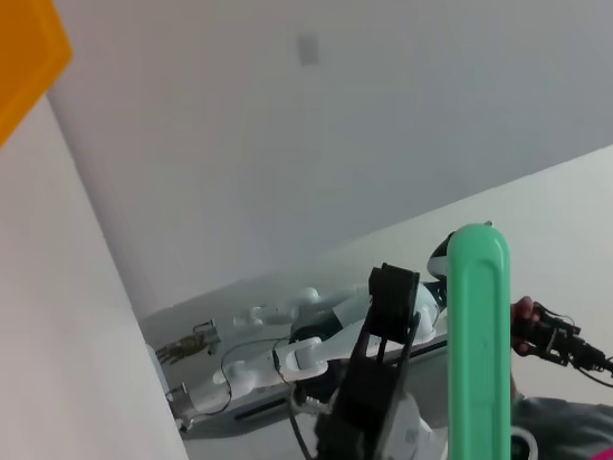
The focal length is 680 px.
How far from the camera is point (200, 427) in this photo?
6.474ft

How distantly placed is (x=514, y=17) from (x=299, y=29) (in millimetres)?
217

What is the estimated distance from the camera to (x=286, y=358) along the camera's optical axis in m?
1.78

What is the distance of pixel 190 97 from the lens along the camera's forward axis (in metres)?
0.69

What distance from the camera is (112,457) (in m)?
0.53

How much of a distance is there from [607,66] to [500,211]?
6.073 feet

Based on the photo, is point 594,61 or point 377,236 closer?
point 594,61

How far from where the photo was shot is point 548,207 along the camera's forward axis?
8.209 feet

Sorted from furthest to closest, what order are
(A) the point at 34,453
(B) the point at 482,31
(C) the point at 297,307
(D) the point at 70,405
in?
1. (C) the point at 297,307
2. (B) the point at 482,31
3. (D) the point at 70,405
4. (A) the point at 34,453

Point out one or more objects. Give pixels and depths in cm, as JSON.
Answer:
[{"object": "yellow bin", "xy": [2, 51], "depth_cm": 36.1}]

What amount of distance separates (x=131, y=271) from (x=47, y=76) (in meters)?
0.37

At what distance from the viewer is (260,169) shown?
70.4 centimetres

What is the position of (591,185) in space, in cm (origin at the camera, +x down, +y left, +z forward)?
(-16.1, -103.5, 249.0)

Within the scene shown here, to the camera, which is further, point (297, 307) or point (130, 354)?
point (297, 307)

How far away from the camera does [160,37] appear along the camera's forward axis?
2.255ft

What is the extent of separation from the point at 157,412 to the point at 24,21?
0.41 metres

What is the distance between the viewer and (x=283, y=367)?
5.817 feet

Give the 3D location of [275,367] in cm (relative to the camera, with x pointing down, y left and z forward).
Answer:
(36.0, 8.1, 178.0)
